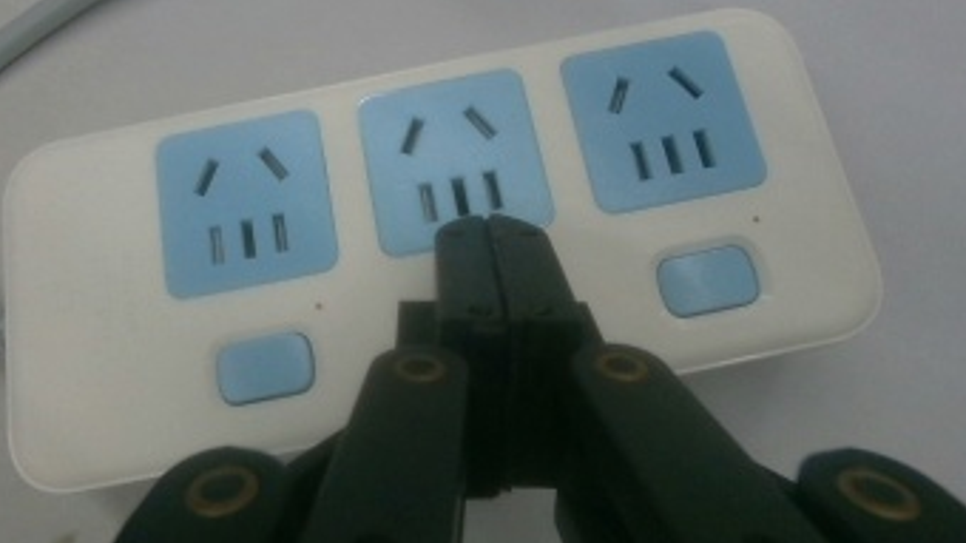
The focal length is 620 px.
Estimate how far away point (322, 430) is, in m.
0.11
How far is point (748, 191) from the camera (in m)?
0.12
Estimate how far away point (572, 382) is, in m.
0.07
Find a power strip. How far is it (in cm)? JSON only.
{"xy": [220, 231], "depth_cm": 12.0}
